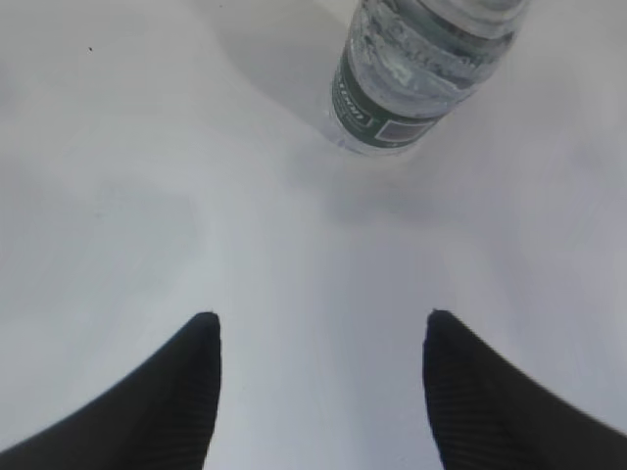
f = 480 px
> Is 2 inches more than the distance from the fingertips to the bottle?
no
